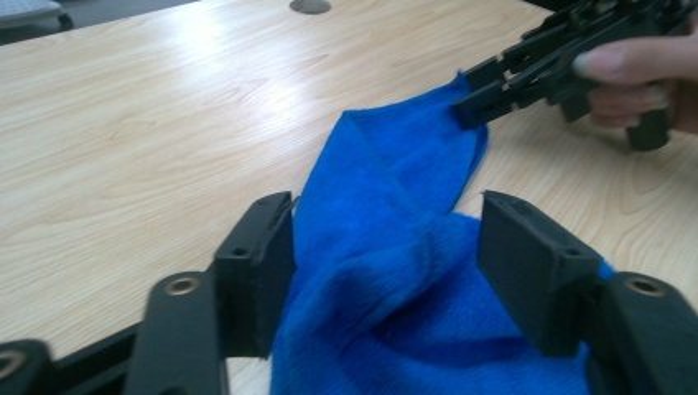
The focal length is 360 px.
How far does pixel (x=130, y=38) lie from the point of view of this shot (millimeters)?
Answer:
Approximately 346 millimetres.
Please compute the straight-line distance between pixel (x=331, y=114) and pixel (x=481, y=56). Report lengths in millimeters.
Answer:
Approximately 191 millimetres.
Need depth of pixel (x=481, y=56) from the camera. Report lengths in millimeters.
Answer:
Approximately 370 millimetres.
Give me the depth of pixel (x=228, y=43). Report lengths in millimeters.
Answer:
Approximately 351 millimetres.
Is it the case that pixel (x=255, y=246) is closer to the camera than pixel (x=331, y=114)?
Answer:
Yes.
Camera-to-pixel (x=172, y=119) range (millimeters)?
Answer:
Approximately 268 millimetres.
